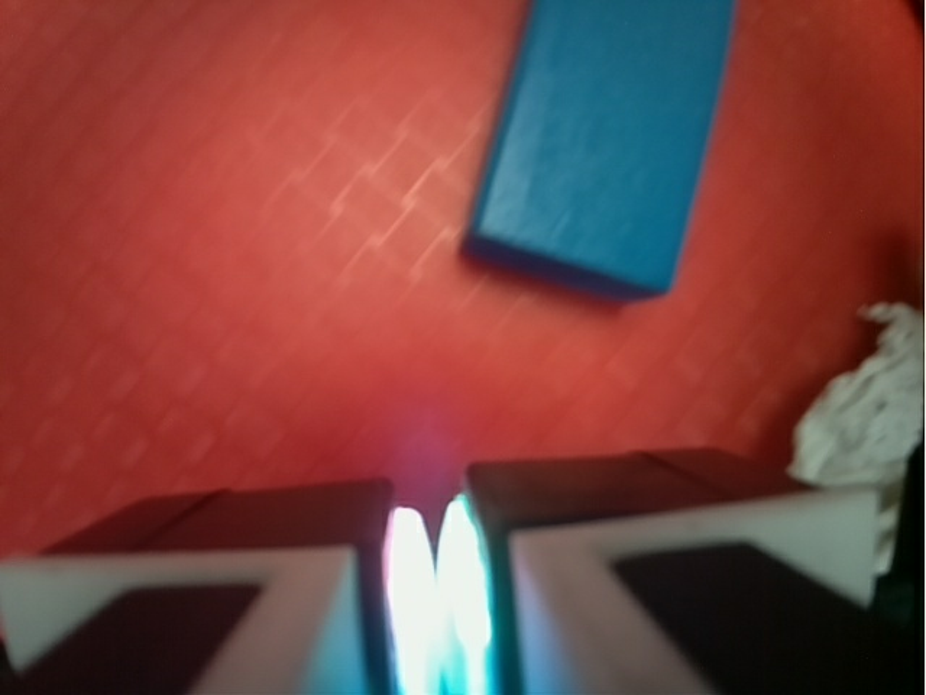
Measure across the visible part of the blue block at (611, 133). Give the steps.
True span ≈ 2.9 cm
Edge pixels: (505, 108), (702, 155)
Apparent span = √((702 - 505)² + (155 - 108)²) = 203 px
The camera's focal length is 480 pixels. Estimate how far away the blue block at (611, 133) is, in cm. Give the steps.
Depth = focal length × true span / apparent span = 480 × 2.9 / 203 = 6.9 cm
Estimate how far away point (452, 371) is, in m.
0.081
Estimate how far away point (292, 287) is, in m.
0.080
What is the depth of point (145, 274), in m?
0.079
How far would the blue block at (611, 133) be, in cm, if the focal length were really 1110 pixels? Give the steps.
Depth = focal length × true span / apparent span = 1110 × 2.9 / 203 = 15.9 cm
